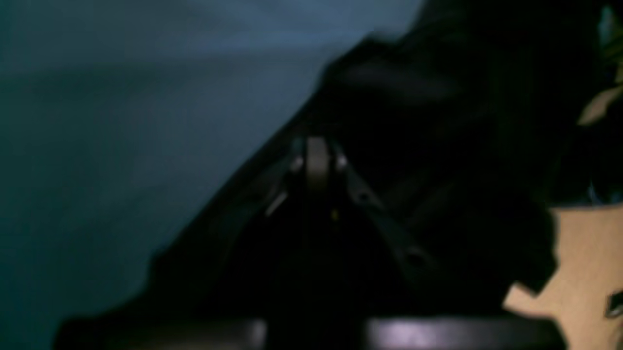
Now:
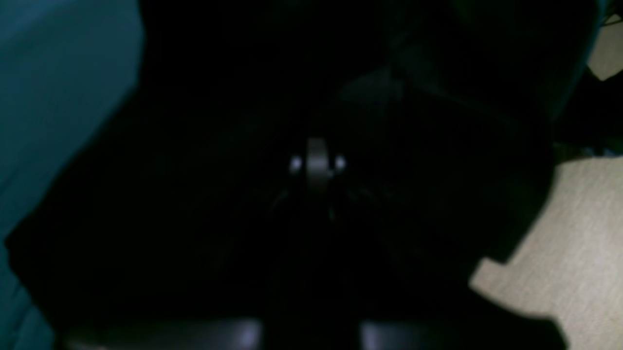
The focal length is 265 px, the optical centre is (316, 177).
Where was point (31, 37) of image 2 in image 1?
[178, 76]
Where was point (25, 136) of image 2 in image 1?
[165, 162]
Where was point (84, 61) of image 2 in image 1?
[230, 107]
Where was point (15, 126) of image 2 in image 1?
[155, 151]
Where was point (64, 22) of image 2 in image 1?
[212, 71]
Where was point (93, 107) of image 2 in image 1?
[235, 146]
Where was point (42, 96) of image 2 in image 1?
[186, 130]
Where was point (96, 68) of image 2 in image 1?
[240, 115]
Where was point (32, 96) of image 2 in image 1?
[175, 128]
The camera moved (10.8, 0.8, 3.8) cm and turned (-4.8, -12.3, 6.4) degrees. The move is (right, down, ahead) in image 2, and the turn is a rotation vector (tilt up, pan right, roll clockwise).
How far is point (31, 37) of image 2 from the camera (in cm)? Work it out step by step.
In image 1: (178, 76)
Lens distortion: too large to triangulate
Depth by eye ≈ 15.4 cm
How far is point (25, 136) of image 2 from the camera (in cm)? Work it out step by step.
In image 1: (165, 162)
Lens distortion: too large to triangulate
Depth by eye ≈ 15.0 cm
